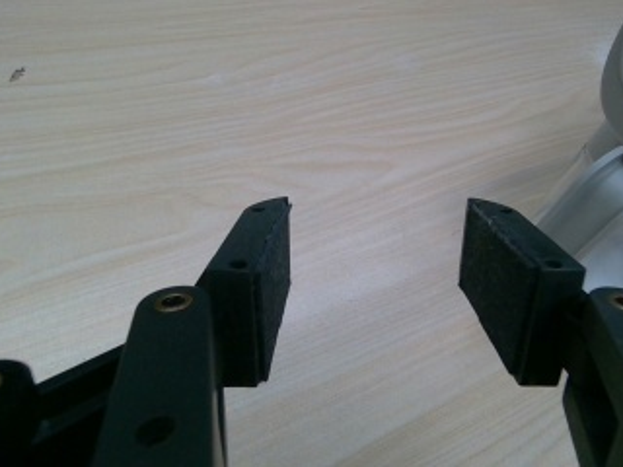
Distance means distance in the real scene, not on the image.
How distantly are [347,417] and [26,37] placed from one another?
12.43 inches

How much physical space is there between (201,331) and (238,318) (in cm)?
1.3

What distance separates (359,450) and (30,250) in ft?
0.549

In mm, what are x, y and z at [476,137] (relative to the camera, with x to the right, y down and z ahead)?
(115, -68, 287)

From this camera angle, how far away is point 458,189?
25.2 centimetres

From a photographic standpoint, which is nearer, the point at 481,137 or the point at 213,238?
the point at 213,238

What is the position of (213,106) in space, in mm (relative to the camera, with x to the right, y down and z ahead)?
(-62, -81, 275)

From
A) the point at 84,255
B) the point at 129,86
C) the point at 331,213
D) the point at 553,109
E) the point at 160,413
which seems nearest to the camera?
the point at 160,413

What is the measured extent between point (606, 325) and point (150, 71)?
301 millimetres

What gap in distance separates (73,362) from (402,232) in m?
0.160

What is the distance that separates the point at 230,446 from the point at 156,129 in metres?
0.181

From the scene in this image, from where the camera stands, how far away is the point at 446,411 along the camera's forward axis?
0.171 m

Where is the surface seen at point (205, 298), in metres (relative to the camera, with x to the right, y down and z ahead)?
(-0.019, 0.012, 0.077)

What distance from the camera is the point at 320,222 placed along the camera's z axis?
0.225 m

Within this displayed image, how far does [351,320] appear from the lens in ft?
0.631

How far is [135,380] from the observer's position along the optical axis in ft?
0.193

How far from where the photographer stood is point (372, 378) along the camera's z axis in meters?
0.177

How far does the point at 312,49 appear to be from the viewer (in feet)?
1.086

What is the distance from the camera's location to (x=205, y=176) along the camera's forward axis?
0.781ft

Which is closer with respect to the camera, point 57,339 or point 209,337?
point 209,337

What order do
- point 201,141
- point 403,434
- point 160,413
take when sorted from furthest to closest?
point 201,141 > point 403,434 > point 160,413

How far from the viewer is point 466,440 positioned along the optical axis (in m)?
0.164
